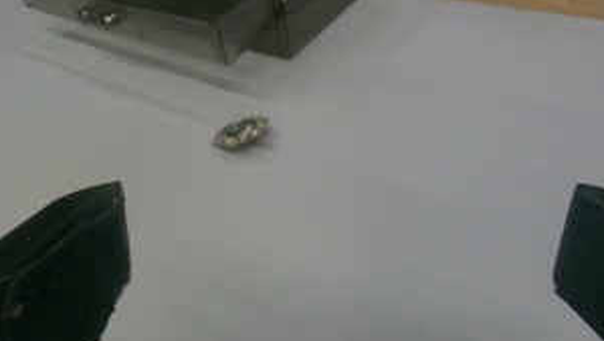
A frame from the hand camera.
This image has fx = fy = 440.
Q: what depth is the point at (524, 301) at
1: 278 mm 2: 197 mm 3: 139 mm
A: 2
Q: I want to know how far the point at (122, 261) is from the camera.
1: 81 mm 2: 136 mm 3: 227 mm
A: 1
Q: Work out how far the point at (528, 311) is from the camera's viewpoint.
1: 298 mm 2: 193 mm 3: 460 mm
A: 2
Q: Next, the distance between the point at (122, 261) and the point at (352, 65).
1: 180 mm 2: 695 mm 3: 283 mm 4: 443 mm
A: 3
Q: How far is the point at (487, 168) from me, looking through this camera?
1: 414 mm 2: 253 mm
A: 2
